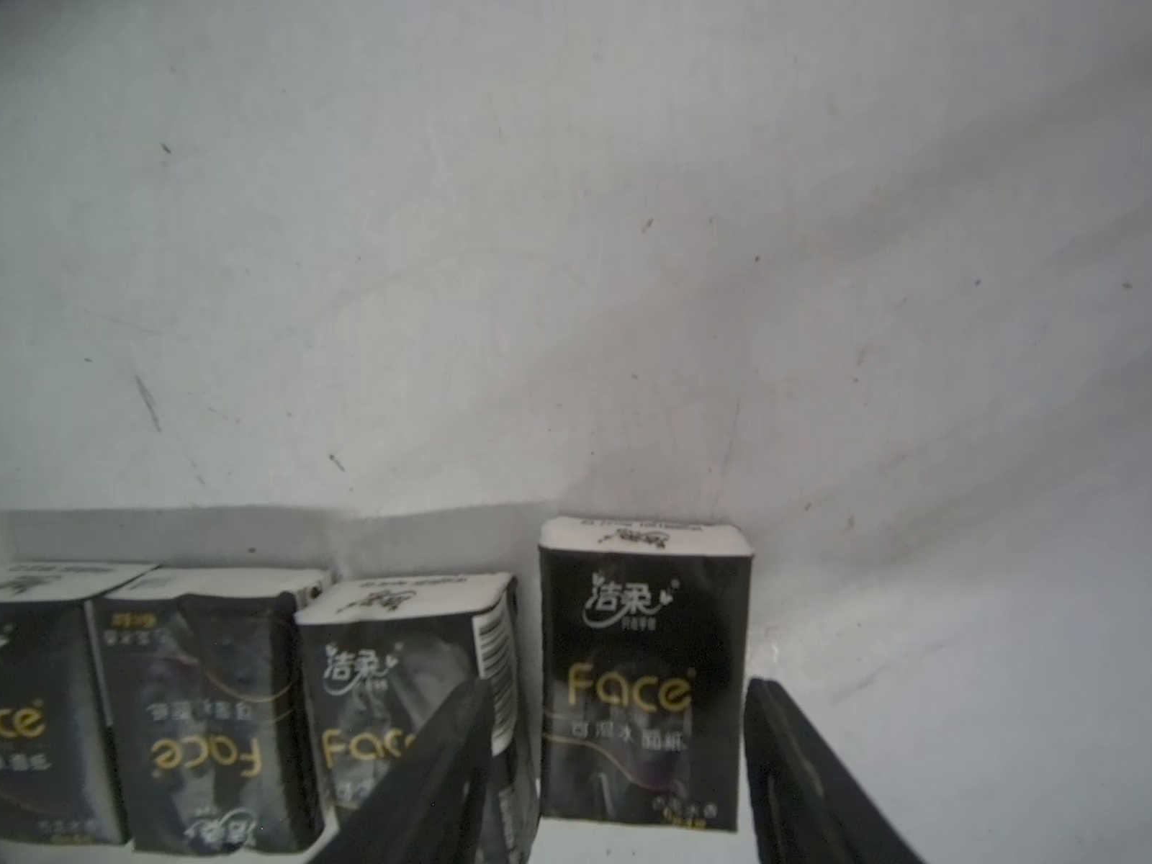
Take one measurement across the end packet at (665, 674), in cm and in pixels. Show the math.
True size ≈ 4.4 cm
Edge pixels: (540, 667), (745, 679)
Size in pixels = √((745 - 540)² + (679 - 667)²) = 205 px
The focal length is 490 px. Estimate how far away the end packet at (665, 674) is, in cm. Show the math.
Distance from the camera = focal length · true size / size in pixels = 490 · 4.4 / 205 = 10.5 cm
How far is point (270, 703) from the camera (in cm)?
11.0
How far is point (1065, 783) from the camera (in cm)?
12.6
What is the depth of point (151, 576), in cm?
12.0
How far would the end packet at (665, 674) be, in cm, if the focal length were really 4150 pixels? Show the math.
Distance from the camera = focal length · true size / size in pixels = 4150 · 4.4 / 205 = 89.1 cm
